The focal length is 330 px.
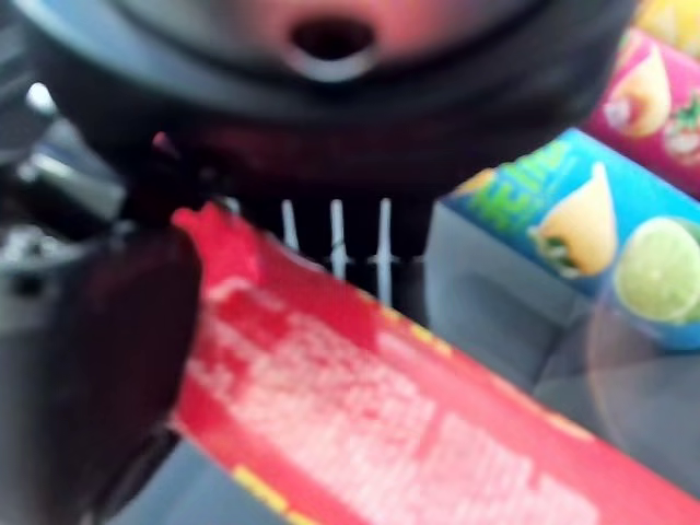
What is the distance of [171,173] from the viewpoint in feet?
0.216

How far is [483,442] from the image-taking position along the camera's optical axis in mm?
78

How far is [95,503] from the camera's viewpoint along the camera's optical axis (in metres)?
0.069

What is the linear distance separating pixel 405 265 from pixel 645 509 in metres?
0.091

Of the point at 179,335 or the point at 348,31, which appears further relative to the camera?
the point at 179,335

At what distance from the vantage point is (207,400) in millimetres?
82

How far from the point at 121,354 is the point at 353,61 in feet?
0.220

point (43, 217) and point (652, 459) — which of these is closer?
point (43, 217)

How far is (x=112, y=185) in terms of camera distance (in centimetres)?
6.4

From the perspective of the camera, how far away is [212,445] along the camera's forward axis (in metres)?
0.082

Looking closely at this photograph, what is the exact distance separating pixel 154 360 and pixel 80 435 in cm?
1.7

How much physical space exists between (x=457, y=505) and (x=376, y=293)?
65mm

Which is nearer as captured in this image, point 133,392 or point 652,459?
point 133,392

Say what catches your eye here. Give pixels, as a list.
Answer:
- blue lemon-print box (558, 218)
- red can (361, 406)

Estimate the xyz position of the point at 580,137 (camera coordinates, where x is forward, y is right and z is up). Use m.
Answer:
(0.161, 0.113, 0.066)

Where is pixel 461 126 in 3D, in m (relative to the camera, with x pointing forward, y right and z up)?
(0.055, 0.019, 0.024)

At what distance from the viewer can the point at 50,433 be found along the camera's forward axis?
0.188 ft

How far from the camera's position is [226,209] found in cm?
8.7
